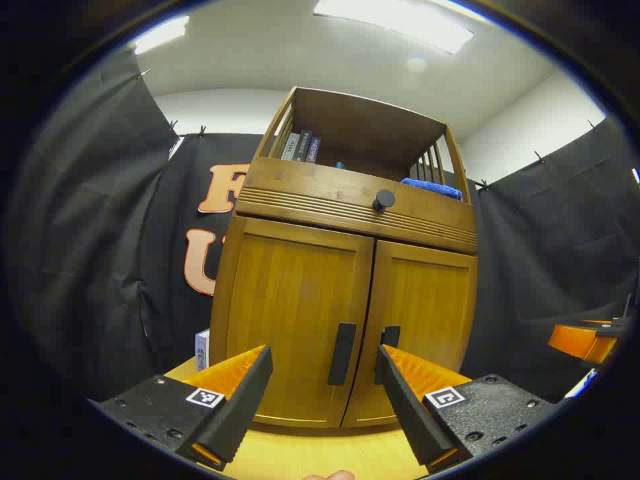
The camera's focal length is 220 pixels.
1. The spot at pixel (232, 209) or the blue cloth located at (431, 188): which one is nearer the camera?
In this photo, of the spot at pixel (232, 209) and the blue cloth located at (431, 188), the one closer to the camera is the blue cloth located at (431, 188).
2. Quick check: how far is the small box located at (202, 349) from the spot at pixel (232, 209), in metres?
The straight-line distance between the small box located at (202, 349) and the spot at pixel (232, 209) is 0.637 m.
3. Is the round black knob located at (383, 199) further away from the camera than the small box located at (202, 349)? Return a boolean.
False
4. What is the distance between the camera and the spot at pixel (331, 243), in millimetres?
The depth of the spot at pixel (331, 243) is 364 mm.
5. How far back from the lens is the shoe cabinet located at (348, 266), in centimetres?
From where the picture was taken, the shoe cabinet located at (348, 266) is about 35.8 cm away.
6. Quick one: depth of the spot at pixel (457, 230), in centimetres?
In this image, the depth of the spot at pixel (457, 230) is roughly 40.2 cm.
